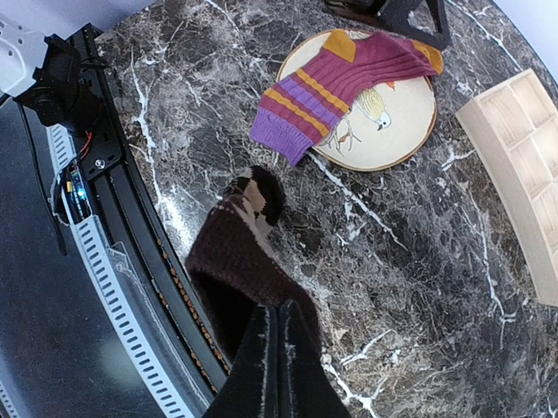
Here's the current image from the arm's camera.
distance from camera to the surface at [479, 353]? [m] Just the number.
0.301
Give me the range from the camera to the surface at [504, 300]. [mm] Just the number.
308
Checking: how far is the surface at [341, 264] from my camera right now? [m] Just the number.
0.330
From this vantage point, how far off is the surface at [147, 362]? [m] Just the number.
0.323
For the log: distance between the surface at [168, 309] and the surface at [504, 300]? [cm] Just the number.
44.4
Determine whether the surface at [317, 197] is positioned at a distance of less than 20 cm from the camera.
No.
